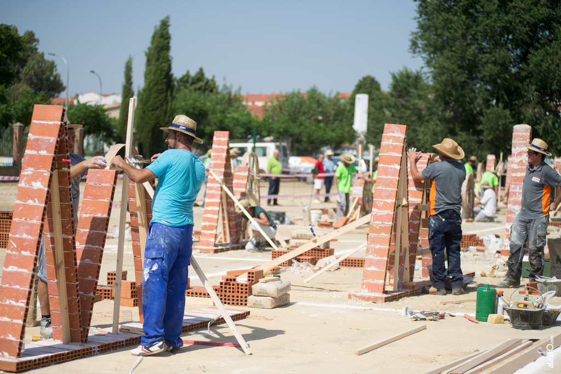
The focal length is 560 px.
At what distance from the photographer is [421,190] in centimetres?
793

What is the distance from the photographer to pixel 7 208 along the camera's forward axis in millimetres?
14789

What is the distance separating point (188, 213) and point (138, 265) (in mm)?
1069

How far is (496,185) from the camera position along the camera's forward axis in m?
18.7

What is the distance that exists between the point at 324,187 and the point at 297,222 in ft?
40.5

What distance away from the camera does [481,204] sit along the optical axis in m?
17.9

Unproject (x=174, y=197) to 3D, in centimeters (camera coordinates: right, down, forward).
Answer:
(-91, 9, 477)

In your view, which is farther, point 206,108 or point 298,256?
point 206,108

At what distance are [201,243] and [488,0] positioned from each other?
20951 millimetres

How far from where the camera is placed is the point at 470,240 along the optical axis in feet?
39.1

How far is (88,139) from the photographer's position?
30.2m

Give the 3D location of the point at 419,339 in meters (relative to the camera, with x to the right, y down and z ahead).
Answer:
(1.36, 1.48, 5.45)

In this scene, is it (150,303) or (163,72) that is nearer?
(150,303)

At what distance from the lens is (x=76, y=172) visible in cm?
491

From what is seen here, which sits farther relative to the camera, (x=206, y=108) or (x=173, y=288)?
(x=206, y=108)

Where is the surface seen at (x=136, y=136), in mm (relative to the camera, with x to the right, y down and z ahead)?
(-8351, -2900, 32281)

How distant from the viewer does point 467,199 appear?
1734 cm

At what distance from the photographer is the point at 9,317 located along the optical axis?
4129 millimetres

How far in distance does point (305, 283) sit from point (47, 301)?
427 centimetres

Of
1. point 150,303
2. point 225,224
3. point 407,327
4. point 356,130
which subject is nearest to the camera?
point 150,303

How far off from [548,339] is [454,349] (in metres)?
0.94

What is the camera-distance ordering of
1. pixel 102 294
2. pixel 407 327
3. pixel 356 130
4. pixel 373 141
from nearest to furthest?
pixel 407 327 < pixel 102 294 < pixel 373 141 < pixel 356 130

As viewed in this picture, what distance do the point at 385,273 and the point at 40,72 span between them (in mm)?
50999
